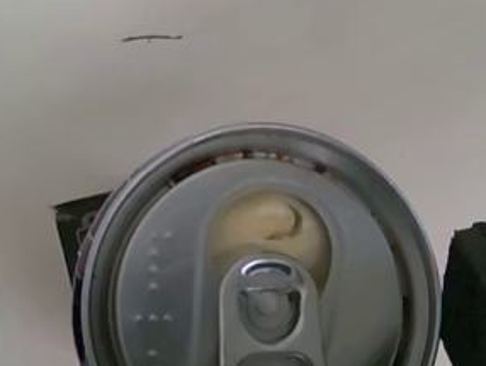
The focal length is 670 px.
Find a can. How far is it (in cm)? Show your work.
Position in the image: (257, 285)
Opposite edges: (73, 309), (439, 309)
Size in the image = 439 - 73 = 366 px
Physical size ≈ 5.7 cm
Depth = focal length · physical size / size in the image = 670 · 5.7 / 366 = 10.4 cm
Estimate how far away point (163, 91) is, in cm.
25.7
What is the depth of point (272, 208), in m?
0.104
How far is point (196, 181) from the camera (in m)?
0.101
